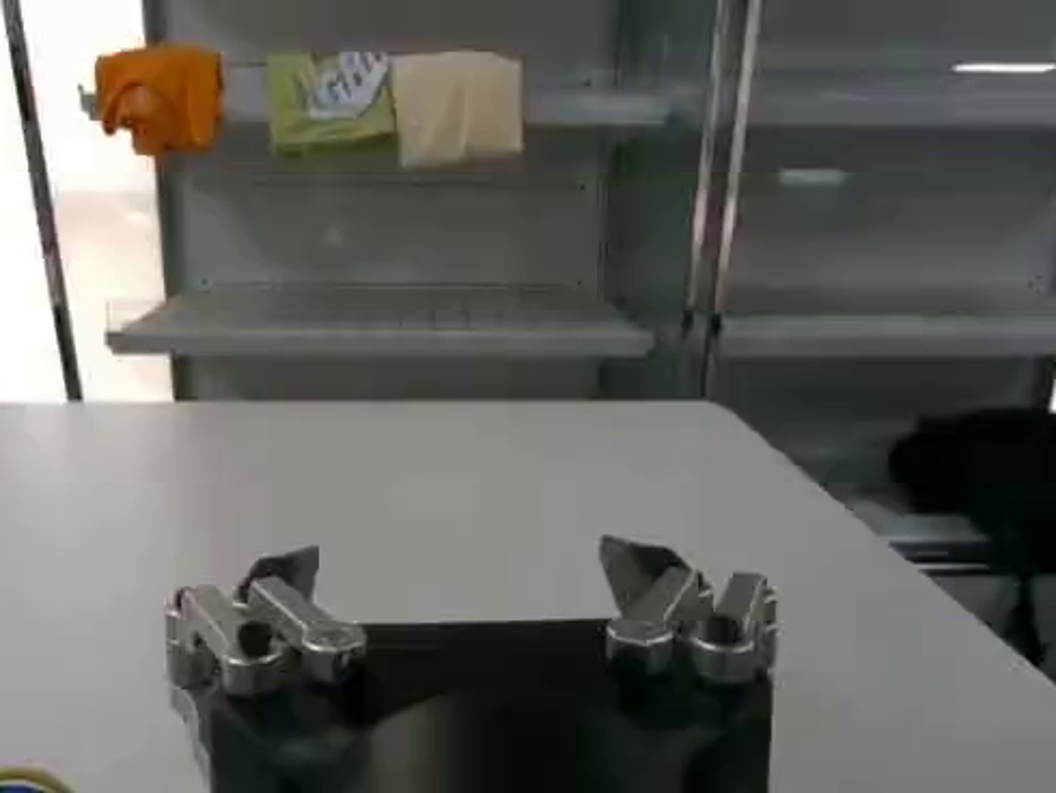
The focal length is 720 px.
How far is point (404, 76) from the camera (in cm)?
106.0
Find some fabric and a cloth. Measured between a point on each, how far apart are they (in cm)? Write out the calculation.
Fabric: pixel (326, 91), depth ≈ 106.2 cm
Cloth: pixel (160, 82), depth ≈ 104.5 cm
Difference across the image ≈ 24.3 cm
Depth difference = 106.2 - 104.5 = 1.7 cm
Straight-line distance = sqrt(difference across the image^2 + depth difference^2) = sqrt(24.3^2 + 1.7^2) = 24.4 cm
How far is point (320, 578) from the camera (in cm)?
38.8
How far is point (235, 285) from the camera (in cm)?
150.7
